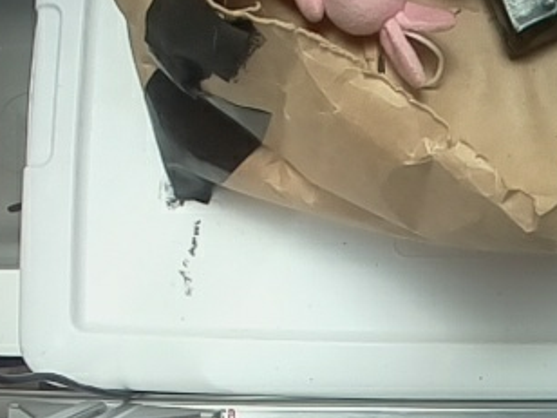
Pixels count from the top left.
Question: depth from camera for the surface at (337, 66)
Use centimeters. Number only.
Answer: 16.3

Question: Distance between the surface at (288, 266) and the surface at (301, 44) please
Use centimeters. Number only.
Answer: 14.5

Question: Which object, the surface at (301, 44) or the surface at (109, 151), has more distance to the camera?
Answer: surface at (109, 151)

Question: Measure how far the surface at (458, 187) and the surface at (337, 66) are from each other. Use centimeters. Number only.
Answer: 4.6

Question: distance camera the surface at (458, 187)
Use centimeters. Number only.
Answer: 15.9

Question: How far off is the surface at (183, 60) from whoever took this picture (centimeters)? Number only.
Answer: 19.0

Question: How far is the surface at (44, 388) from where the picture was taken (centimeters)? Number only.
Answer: 29.9

